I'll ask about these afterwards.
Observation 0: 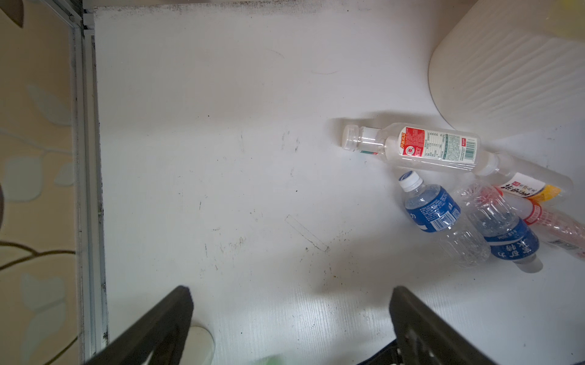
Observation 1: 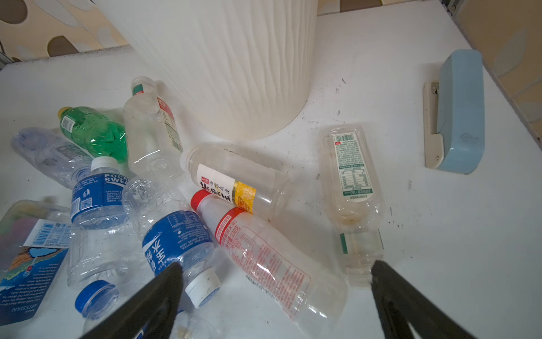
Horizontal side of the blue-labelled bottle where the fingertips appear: right
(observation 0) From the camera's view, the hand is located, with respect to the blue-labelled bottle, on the left.
